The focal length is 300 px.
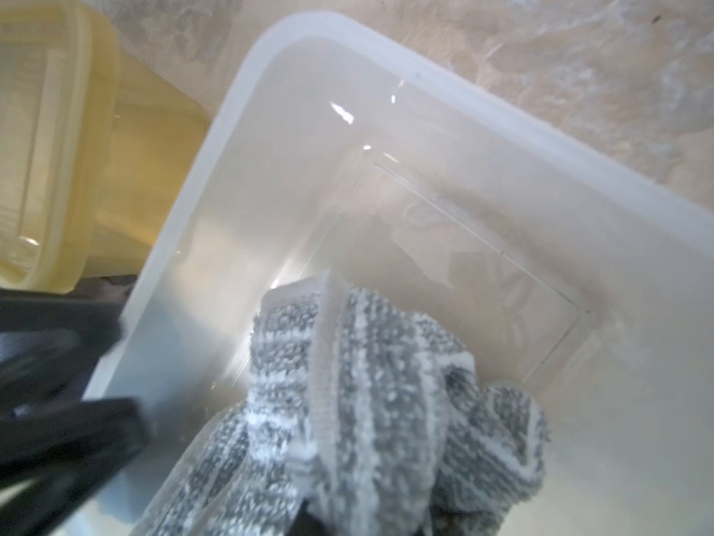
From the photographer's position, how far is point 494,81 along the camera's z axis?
0.12 metres

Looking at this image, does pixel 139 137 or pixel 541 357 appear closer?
pixel 541 357

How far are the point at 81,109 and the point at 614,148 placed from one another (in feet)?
0.66

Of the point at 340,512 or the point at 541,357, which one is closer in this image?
the point at 340,512

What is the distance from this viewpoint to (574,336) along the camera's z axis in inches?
4.34

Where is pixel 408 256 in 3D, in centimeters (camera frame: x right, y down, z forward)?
(2.3, -0.5, 13.4)

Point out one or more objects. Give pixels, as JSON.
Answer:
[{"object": "grey striped cloth", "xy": [348, 394]}, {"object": "amber box", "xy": [13, 138]}, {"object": "clear box", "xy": [441, 138]}]

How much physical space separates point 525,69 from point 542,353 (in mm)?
104

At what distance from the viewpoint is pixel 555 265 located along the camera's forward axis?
11.3cm

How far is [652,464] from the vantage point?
0.10m

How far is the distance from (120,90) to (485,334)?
0.18m

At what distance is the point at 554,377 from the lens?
4.43 inches

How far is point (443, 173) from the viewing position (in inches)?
5.06

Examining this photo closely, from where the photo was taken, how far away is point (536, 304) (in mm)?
115

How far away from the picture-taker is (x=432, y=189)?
13.0 cm

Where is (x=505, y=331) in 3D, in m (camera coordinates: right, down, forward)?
(0.058, 0.023, 0.119)
